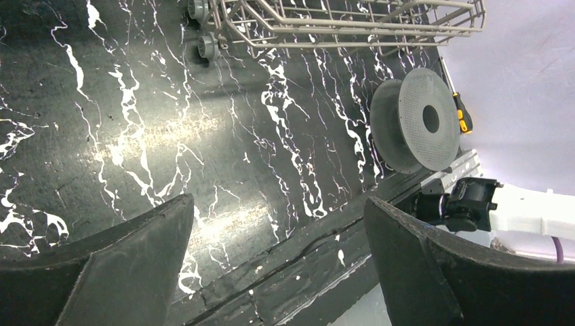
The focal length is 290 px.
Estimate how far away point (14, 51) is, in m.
0.290
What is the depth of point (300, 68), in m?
0.482
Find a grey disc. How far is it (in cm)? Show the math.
Pixel: (428, 112)
Edge pixels: (419, 68), (437, 170)
Span in pixels = √((437 - 419)² + (170 - 68)²) = 104 px
True span ≈ 19.4 cm
Depth = focal length · true span / span in pixels = 290 · 19.4 / 104 = 54.1 cm
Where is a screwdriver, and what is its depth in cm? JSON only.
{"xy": [468, 127], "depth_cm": 71.4}
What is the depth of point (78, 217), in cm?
30.3
